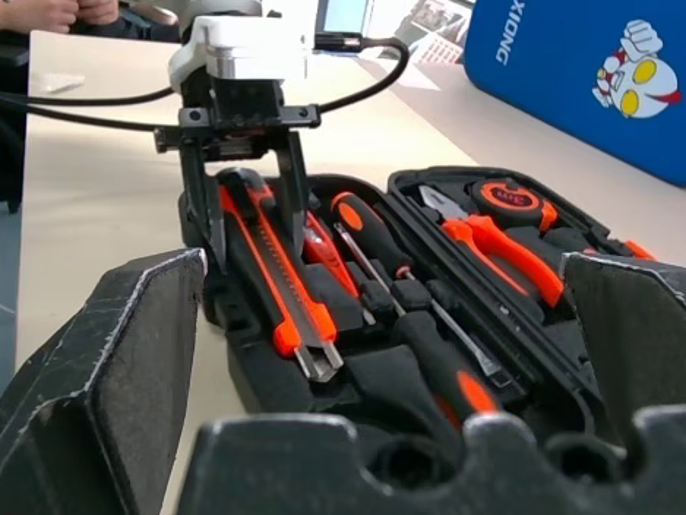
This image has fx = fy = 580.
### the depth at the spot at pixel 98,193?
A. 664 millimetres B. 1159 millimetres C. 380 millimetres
C

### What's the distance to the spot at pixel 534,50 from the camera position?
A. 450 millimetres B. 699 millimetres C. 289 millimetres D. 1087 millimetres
B

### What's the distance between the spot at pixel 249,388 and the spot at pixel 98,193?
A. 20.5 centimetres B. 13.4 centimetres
A

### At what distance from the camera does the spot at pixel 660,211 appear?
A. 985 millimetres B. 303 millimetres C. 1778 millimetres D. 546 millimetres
D

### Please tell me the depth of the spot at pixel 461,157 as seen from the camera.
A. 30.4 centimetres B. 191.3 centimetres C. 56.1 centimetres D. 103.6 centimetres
C

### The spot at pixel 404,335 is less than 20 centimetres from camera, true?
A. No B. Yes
A

